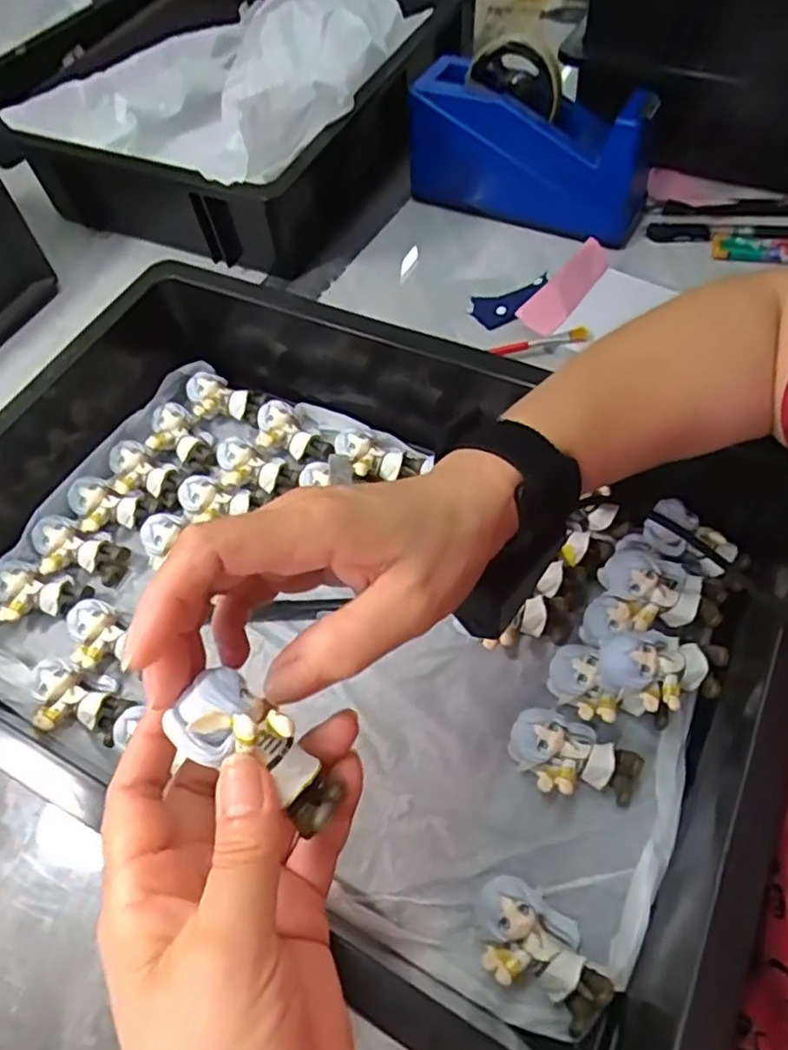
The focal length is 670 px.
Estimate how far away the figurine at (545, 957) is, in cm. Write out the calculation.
Edge pixels: (479, 895), (612, 999)
Real span ≈ 7.3 cm
Span in pixels = √((612 - 479)² + (999 - 895)²) = 169 px
Distance = focal length × real span / span in pixels = 670 × 7.3 / 169 = 28.9 cm
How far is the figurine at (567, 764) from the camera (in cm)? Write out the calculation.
Edge pixels: (510, 732), (634, 793)
Real span ≈ 6.9 cm
Span in pixels = √((634 - 510)² + (793 - 732)²) = 138 px
Distance = focal length × real span / span in pixels = 670 × 6.9 / 138 = 33.5 cm
